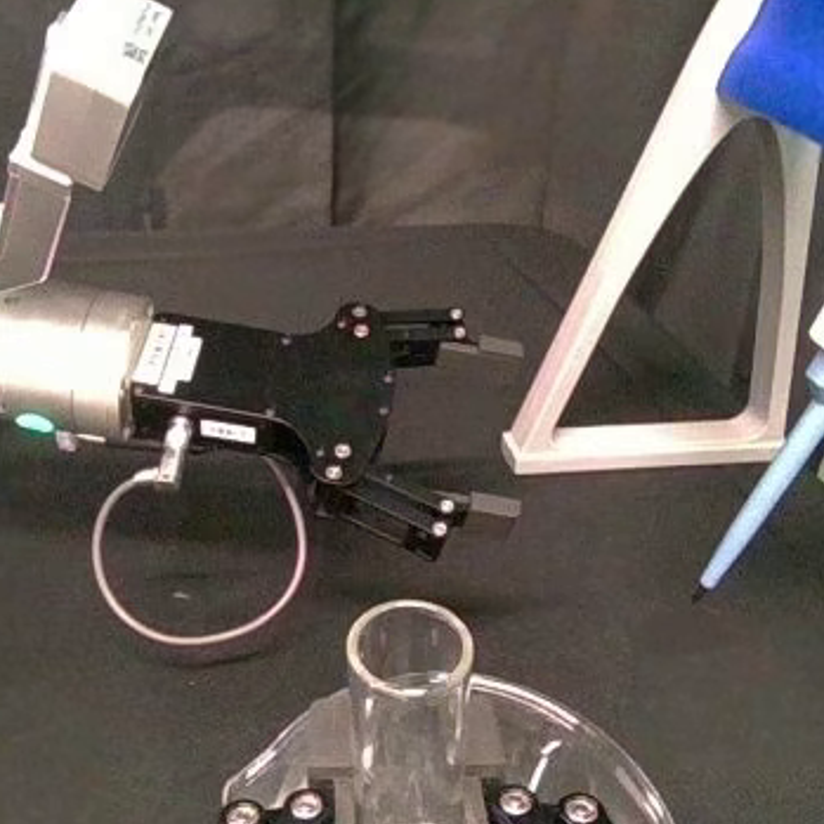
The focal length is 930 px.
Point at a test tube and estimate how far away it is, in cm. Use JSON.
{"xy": [409, 645], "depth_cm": 14.4}
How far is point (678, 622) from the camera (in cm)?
42.7
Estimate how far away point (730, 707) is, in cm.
38.8
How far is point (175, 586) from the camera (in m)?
0.418
